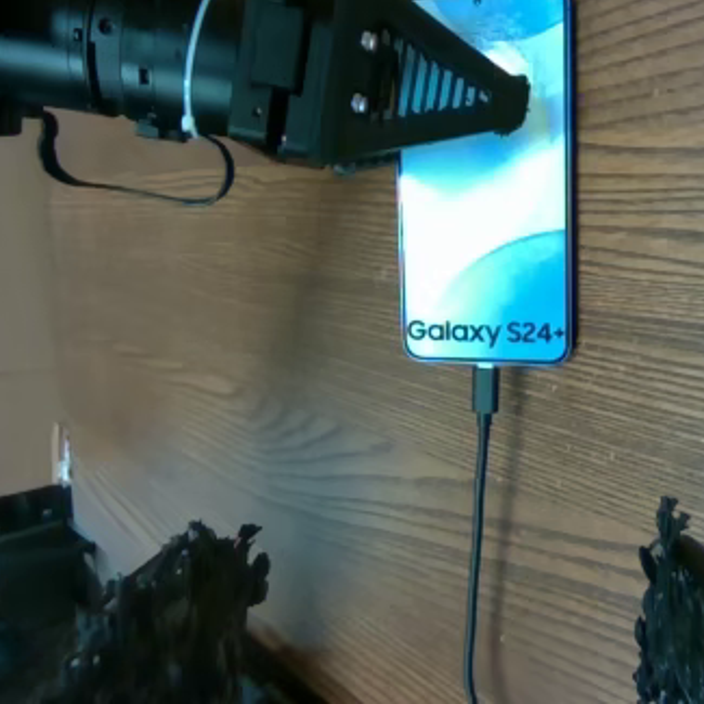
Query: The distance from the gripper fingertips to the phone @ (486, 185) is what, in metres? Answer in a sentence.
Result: Measured from the fingertips, the phone @ (486, 185) is 0.232 m away.
